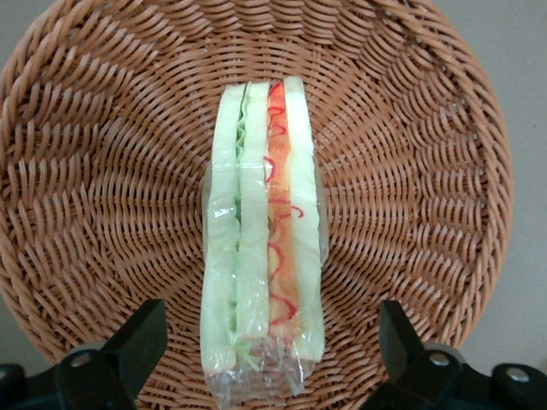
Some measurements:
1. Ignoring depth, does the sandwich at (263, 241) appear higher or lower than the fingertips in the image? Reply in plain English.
The sandwich at (263, 241) is higher in the image.
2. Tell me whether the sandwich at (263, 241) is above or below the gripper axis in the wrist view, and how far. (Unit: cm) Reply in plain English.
Approximately 3.4 cm up.
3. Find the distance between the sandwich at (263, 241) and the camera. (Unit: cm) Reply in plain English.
14.6 cm, roughly.
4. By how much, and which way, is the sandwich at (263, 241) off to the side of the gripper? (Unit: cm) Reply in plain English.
Maybe 0.4 cm to the left.
